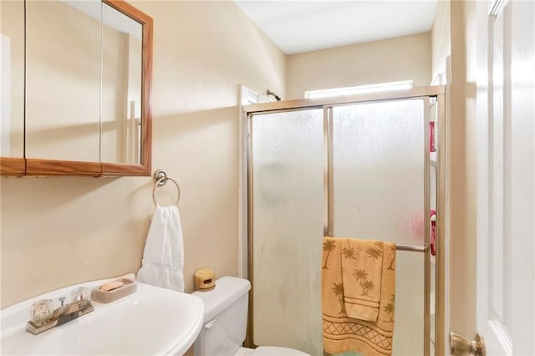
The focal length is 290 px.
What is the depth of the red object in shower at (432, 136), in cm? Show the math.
Opposite edges: (431, 120), (432, 152)
Actual size ≈ 17.6 cm
Size in the image = √((432 - 431)² + (152 - 120)²) = 32 px
Depth = focal length · actual size / size in the image = 290 · 17.6 / 32 = 159.5 cm
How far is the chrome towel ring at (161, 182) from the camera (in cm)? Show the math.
Opposite edges: (156, 170), (156, 206)
Actual size ≈ 16.8 cm
Size in the image = 206 - 170 = 36 px
Depth = focal length · actual size / size in the image = 290 · 16.8 / 36 = 135.3 cm
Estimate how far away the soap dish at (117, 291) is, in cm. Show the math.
Opposite edges: (91, 299), (136, 282)
Actual size ≈ 16.4 cm
Size in the image = √((136 - 91)² + (299 - 282)²) = 48 px
Depth = focal length · actual size / size in the image = 290 · 16.4 / 48 = 99.1 cm
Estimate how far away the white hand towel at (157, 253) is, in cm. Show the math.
Opposite edges: (176, 206), (157, 286)
Actual size ≈ 35.9 cm
Size in the image = √((176 - 157)² + (286 - 206)²) = 82 px
Depth = focal length · actual size / size in the image = 290 · 35.9 / 82 = 127.0 cm
